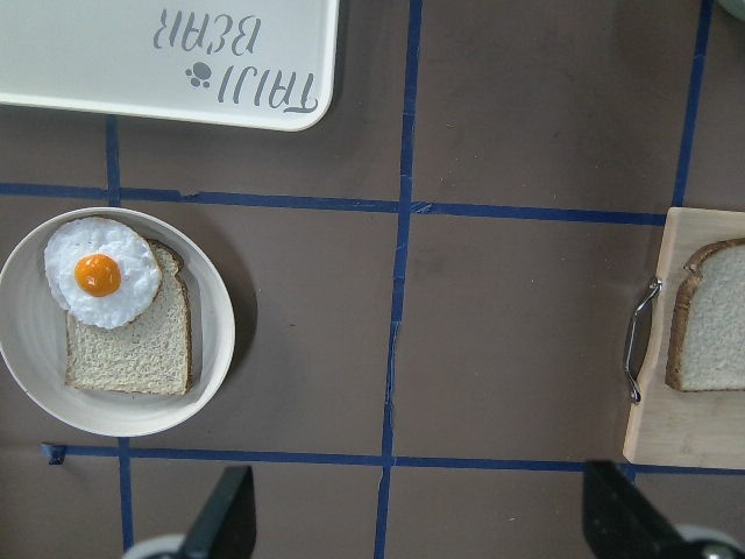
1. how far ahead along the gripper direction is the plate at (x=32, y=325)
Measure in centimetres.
That'd be 30.4 centimetres.
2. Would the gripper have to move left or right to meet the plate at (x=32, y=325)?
Left, no doubt.
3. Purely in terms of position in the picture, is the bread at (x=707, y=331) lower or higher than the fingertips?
The bread at (x=707, y=331) is higher in the picture.
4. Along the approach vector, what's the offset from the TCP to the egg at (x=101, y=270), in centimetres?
It's 27.6 centimetres.
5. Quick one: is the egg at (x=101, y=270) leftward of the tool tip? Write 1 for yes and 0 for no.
1
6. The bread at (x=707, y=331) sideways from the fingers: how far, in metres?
Looks like 0.275 metres to the right.
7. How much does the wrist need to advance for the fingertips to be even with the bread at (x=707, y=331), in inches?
Around 12.0 inches to go.
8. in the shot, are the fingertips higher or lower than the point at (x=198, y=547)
The fingertips are higher in the shot.
